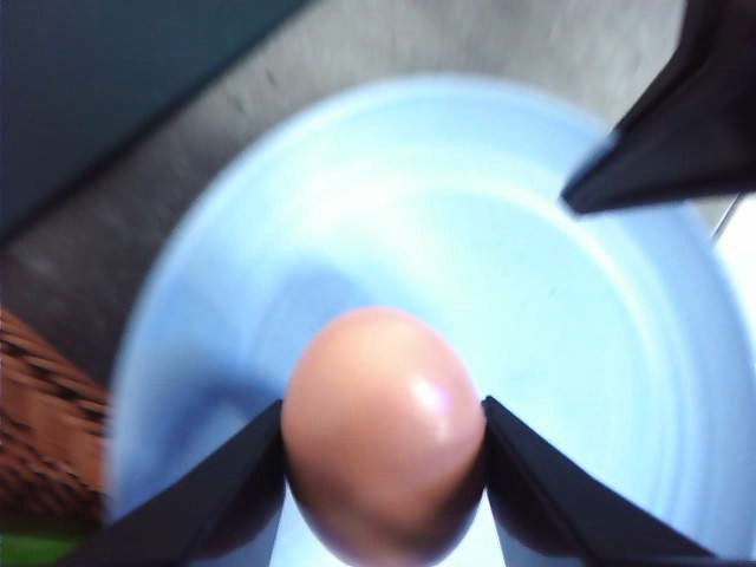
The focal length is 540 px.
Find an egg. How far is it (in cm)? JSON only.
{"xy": [384, 422], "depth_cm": 9.2}
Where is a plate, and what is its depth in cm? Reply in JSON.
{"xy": [405, 194], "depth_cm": 18.9}
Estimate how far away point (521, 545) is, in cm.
9.5
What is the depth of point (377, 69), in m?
0.298
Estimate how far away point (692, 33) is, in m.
0.147
